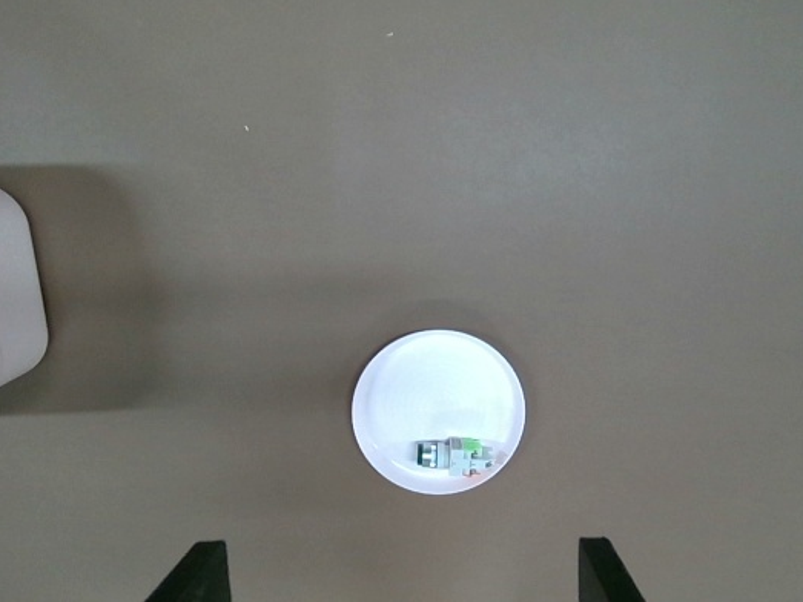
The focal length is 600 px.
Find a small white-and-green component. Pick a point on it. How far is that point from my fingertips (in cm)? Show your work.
Where the fingertips would meet: pixel (403, 550), depth ≈ 16.4 cm
Small white-and-green component: pixel (464, 455), depth ≈ 63.6 cm
Ahead = object depth - fingertip depth = 63.6 - 16.4 = 47.2 cm
Right of the fingertips ≈ 3.4 cm
Down from the fingertips ≈ 7.0 cm
Total distance = √(ahead² + right² + down²) = √(47.2² + 3.4² + 7.0²) = 47.8 cm
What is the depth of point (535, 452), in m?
0.662
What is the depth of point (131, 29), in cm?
56.5
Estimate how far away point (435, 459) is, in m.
0.637
